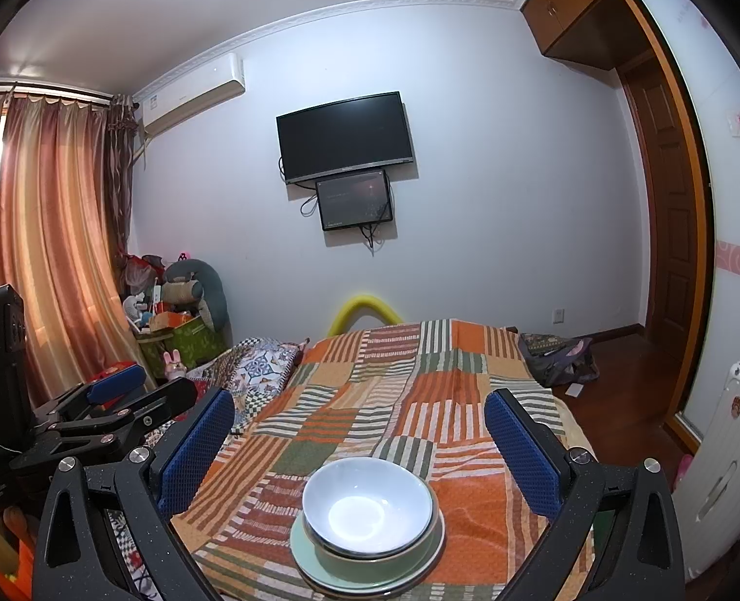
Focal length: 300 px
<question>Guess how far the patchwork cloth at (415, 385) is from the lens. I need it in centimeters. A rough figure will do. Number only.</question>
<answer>69</answer>
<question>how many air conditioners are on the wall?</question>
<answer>there is one air conditioner, up near the ceiling on the left.</answer>
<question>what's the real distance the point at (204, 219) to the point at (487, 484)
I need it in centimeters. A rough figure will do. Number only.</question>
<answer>199</answer>
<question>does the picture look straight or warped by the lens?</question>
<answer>it looks warped, with a wide fisheye-style bend towards the edges.</answer>
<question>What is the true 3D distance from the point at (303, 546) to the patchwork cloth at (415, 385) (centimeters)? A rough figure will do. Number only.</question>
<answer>47</answer>
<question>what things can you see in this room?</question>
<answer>there's a patchwork-covered bed, stacked dishes, a wall screen, an air conditioner, curtains, a door and a dark bag on the floor.</answer>
